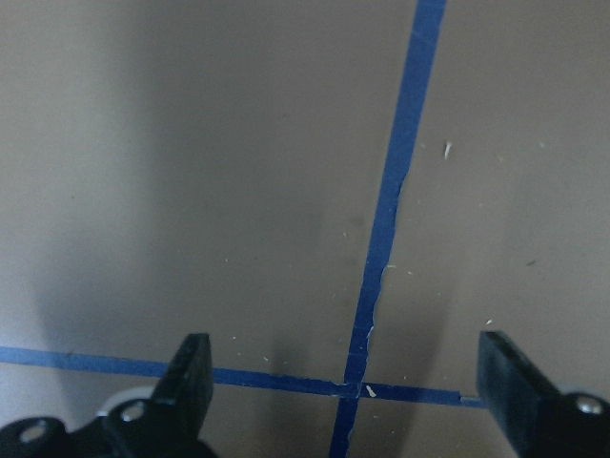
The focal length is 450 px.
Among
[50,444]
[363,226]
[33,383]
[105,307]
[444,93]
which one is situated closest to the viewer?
[50,444]

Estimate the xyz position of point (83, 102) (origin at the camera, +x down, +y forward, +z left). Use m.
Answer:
(-0.047, 0.169, 0.087)

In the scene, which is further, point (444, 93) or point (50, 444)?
point (444, 93)

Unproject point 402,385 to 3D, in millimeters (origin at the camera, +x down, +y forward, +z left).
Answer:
(78, 220, -45)

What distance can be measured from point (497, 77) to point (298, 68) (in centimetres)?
7.2

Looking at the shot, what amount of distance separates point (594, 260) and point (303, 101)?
0.141 meters

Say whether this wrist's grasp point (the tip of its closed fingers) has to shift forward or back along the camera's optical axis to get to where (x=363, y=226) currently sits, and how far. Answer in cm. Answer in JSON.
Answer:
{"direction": "forward", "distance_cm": 2.7}

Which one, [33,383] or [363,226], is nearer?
[363,226]

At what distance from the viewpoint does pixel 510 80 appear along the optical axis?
16.2 centimetres

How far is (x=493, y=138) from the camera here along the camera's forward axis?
0.559 ft

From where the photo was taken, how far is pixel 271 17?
0.155 meters

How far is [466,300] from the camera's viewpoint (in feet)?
0.656

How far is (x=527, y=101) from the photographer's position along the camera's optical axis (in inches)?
6.49

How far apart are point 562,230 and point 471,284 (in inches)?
1.71

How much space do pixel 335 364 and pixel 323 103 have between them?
12.4 cm

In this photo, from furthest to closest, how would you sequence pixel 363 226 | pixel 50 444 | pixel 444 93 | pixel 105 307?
pixel 105 307
pixel 363 226
pixel 444 93
pixel 50 444

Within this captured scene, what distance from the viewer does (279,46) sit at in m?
0.159

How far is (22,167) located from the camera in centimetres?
18.0

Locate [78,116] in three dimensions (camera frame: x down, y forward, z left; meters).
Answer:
(-0.043, 0.171, 0.090)

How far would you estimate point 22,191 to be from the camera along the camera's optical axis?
18.4cm

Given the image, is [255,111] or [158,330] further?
[158,330]

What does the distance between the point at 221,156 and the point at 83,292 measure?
0.094m

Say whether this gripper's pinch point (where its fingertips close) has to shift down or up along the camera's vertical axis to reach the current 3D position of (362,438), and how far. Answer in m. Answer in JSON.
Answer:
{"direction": "down", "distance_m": 0.073}

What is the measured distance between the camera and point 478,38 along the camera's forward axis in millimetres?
156

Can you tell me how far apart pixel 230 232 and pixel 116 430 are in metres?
0.105

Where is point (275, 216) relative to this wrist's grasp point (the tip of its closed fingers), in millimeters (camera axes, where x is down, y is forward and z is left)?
(-44, 26, 27)

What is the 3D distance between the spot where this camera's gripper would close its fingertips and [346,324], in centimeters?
4.8
